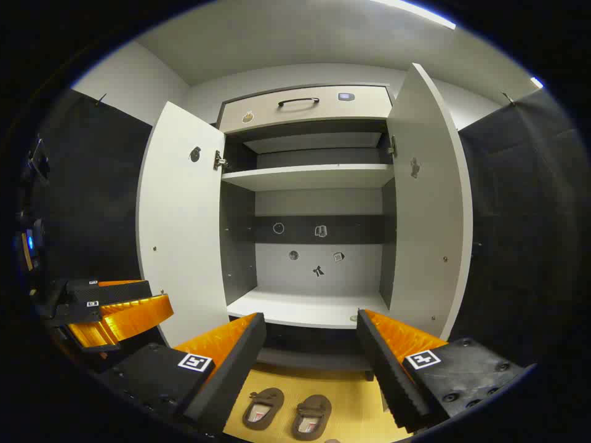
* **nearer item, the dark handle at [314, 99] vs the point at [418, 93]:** the point at [418, 93]
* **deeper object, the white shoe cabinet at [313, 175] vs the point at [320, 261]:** the point at [320, 261]
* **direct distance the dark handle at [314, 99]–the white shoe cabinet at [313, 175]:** 0.275 m
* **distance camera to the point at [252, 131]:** 0.547 m
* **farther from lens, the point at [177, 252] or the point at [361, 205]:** the point at [361, 205]
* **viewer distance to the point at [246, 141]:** 0.622 m
